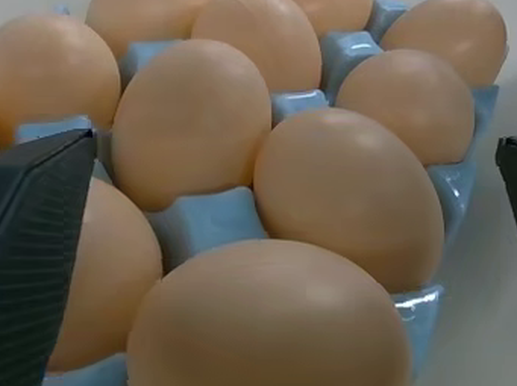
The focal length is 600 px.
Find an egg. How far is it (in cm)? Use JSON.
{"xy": [270, 361], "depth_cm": 9.6}
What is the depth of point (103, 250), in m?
0.12
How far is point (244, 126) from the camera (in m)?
0.15
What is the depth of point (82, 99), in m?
0.17
